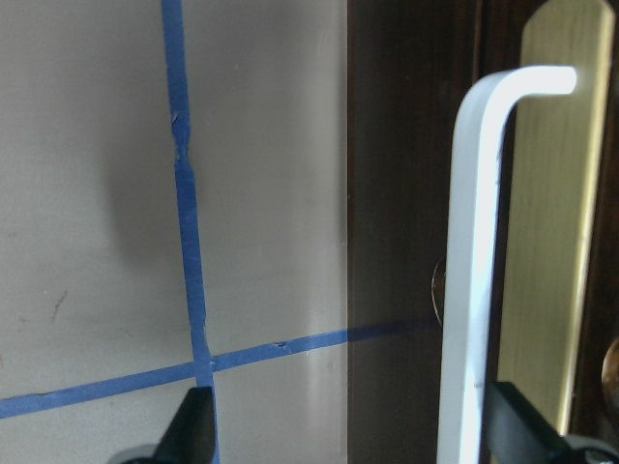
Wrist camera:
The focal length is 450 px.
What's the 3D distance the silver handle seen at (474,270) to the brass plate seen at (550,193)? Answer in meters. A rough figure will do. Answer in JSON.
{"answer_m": 0.03}

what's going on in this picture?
a pale handle on a gold-coloured plate is mounted on dark brown wood, next to a greyish surface marked with crossing strips of blue tape, with dark gripper tips at the bottom edge.

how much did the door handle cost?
i can't tell the price of the handle from a photo.

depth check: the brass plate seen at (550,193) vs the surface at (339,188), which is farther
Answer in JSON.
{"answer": "surface at (339,188)"}

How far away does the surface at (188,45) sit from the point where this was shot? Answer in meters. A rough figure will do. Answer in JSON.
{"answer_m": 0.24}

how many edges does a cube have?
a cube has 12 edges.

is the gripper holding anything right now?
nothing that i can clearly see

